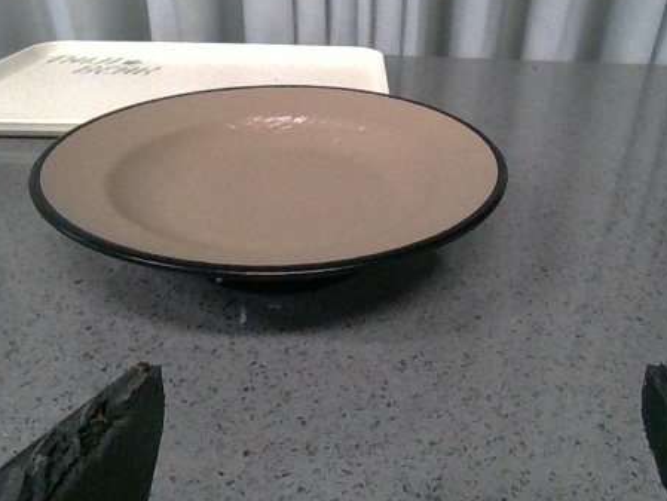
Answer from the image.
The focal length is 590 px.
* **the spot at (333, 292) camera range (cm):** 28.0
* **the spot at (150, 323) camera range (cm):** 25.8
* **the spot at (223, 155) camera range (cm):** 35.7
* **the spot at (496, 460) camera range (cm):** 19.7
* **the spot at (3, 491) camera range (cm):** 6.9
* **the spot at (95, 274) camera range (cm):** 29.0
